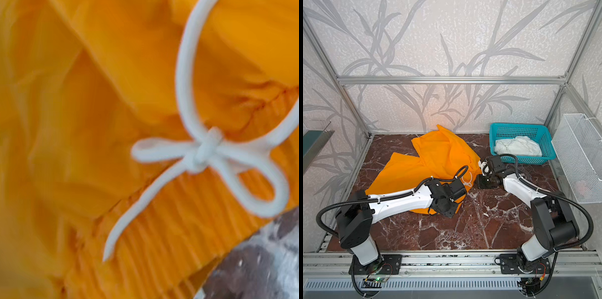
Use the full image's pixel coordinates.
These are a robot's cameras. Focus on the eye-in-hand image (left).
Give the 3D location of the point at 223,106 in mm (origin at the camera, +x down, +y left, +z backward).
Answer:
(-15, -28, -145)

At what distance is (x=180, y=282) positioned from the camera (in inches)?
6.59

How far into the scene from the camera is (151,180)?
0.566ft

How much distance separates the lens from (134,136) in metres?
0.184

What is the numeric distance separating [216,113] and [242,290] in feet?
0.294

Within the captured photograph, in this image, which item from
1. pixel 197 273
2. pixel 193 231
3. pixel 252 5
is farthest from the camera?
pixel 197 273

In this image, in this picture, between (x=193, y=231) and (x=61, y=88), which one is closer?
(x=193, y=231)

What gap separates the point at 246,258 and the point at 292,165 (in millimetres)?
75

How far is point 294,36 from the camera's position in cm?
12.4

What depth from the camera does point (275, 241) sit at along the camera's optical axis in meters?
0.172

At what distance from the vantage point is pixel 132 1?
17.3 cm

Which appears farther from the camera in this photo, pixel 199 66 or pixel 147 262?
pixel 147 262

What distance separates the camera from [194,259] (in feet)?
0.525

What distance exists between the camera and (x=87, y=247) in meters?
0.198

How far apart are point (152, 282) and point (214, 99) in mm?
76

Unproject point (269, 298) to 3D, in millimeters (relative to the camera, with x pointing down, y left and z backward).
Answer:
(66, -56, -177)

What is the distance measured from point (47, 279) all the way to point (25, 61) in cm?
10.0
